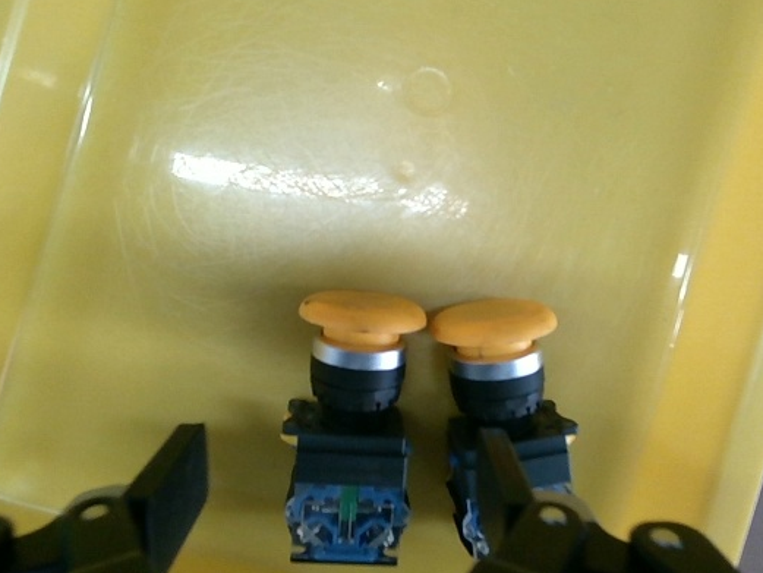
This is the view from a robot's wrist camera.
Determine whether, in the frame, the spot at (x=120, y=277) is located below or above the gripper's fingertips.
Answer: Above.
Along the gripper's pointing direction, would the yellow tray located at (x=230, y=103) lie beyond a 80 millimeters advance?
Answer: No.
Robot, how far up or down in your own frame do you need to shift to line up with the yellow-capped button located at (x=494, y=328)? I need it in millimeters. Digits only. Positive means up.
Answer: 34
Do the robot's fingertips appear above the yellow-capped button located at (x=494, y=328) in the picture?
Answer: No.
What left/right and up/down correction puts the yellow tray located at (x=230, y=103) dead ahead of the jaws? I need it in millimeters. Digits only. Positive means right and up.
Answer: [-40, 103]
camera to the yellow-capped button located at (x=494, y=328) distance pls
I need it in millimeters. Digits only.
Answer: 170
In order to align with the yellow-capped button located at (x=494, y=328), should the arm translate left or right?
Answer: right
